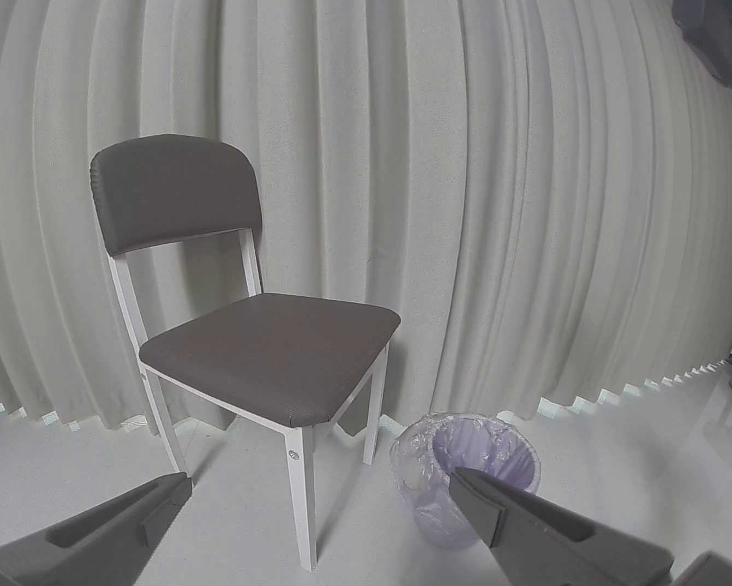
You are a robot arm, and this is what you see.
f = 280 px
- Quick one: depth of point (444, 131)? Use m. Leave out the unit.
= 0.631
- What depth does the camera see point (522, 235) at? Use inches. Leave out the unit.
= 28.3
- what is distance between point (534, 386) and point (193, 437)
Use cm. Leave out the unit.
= 113.5
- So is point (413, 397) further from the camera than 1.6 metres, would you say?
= No.
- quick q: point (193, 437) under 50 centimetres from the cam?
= No.
